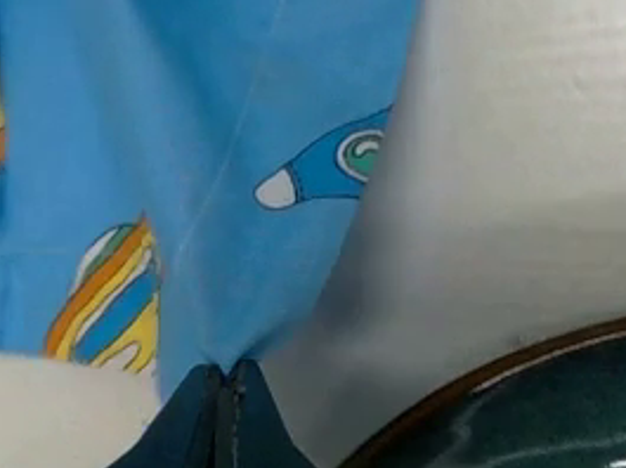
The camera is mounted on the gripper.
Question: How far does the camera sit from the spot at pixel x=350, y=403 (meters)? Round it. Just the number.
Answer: 0.20

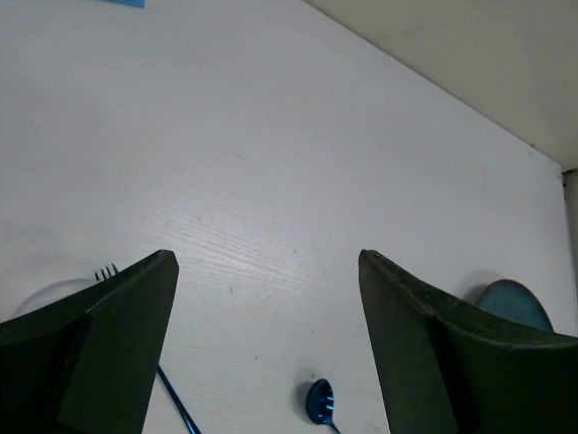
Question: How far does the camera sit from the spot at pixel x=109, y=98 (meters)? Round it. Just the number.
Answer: 0.38

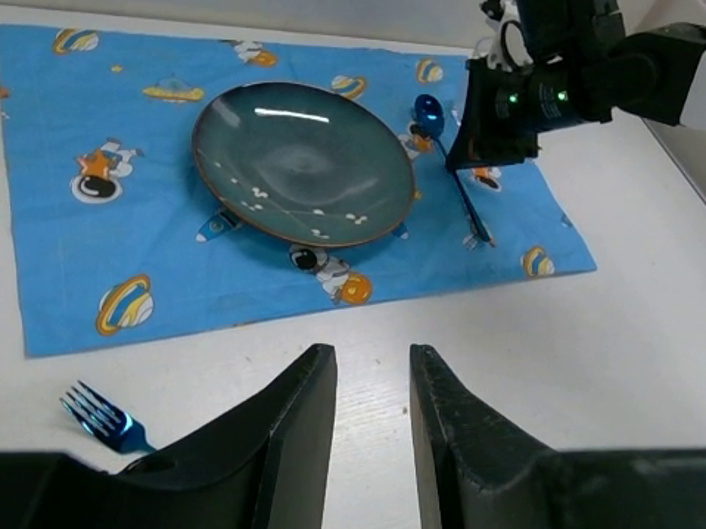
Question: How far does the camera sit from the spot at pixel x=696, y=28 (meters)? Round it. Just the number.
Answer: 0.41

